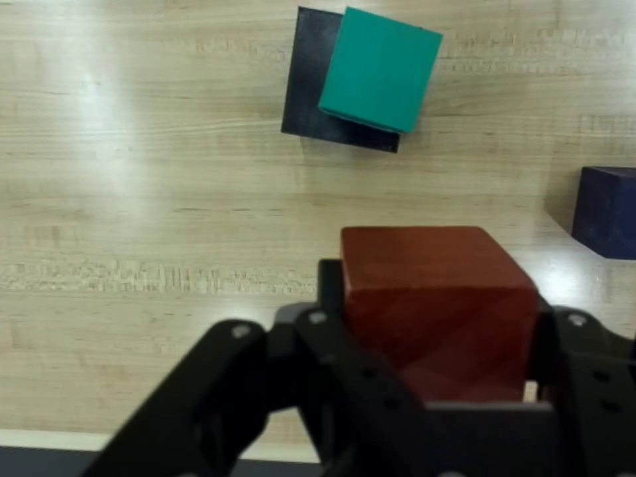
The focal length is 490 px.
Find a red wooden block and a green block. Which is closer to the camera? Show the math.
Red wooden block: pixel (442, 295), depth ≈ 12.8 cm
Green block: pixel (386, 50), depth ≈ 21.5 cm
Depths: 12.8 < 21.5
Closer to the camera: red wooden block
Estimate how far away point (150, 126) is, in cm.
34.7
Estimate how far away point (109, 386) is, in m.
0.407
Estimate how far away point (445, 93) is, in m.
0.324
